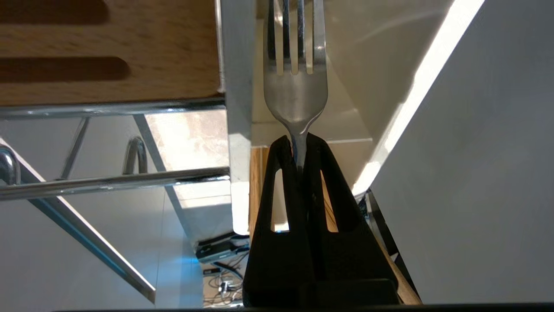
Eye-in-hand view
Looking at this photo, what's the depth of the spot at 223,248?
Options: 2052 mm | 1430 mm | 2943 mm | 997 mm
1430 mm

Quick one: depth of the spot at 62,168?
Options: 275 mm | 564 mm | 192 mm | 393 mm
393 mm

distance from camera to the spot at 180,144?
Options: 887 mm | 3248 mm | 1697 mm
887 mm

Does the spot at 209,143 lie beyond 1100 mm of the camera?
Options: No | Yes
No

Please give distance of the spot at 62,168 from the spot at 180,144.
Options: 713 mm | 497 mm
497 mm

